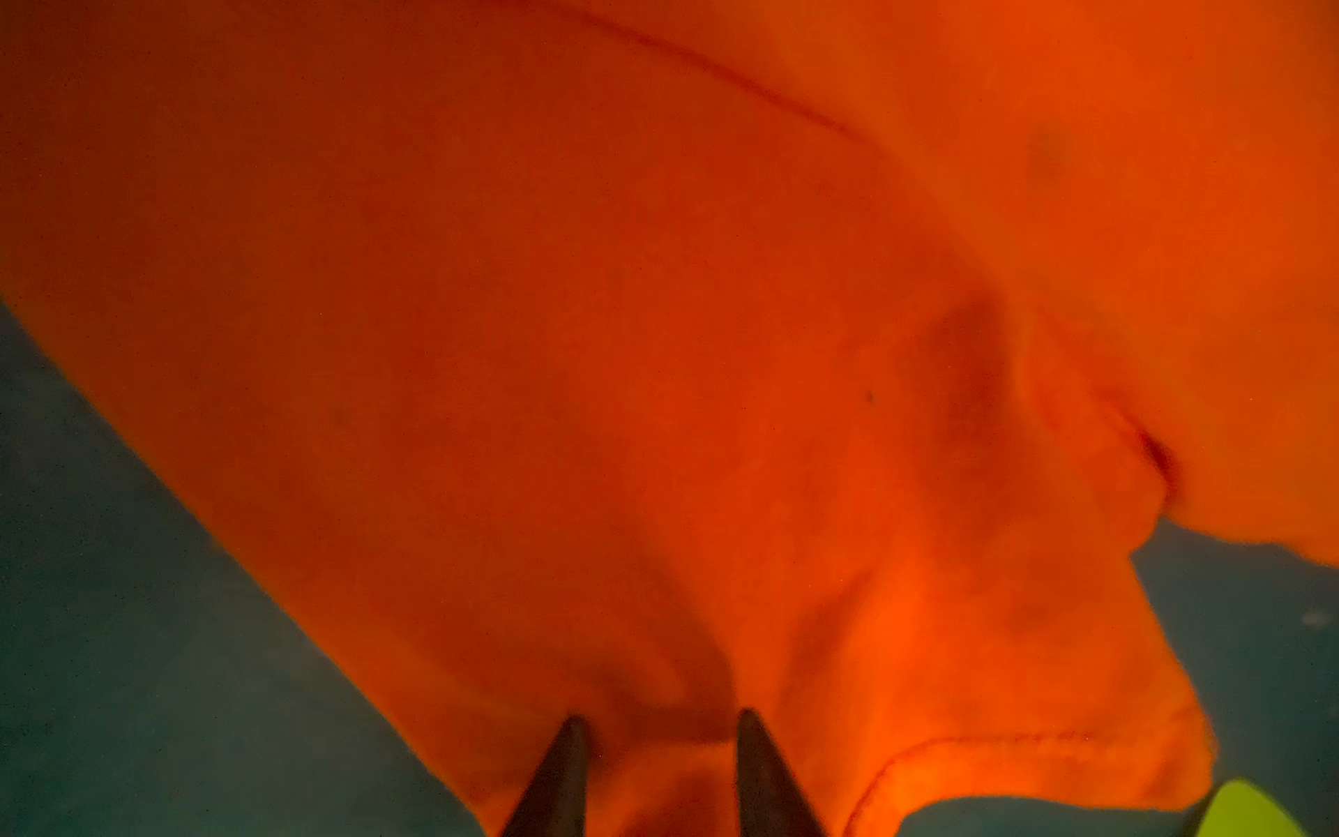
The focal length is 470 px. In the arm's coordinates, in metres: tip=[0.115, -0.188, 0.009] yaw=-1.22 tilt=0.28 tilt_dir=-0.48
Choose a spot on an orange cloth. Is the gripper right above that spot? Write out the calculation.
Orange cloth: at (690, 358)
Spot straight below the gripper: (659, 710)
Error right in the image ≈ 0.006 m
Error up in the image ≈ 0.065 m
Image right, in the arm's axes = (cos(yaw), sin(yaw)) = (cos(-1.22), sin(-1.22)) = (0.344, -0.939)
Image up, in the arm's axes = (-sin(yaw), cos(yaw)) = (0.939, 0.344)
Move = error right · image right + error up · image up = 0.006 · (0.344, -0.939) + 0.065 · (0.939, 0.344) = (0.063, 0.017) m
New position = tip + move = (0.115, -0.188) + (0.063, 0.017) = (0.178, -0.171) m
Length of the move = √(0.063² + 0.017²) = 0.065 m
Lined up (within 0.02 m)? 0.065 ≥ 0.02, so no
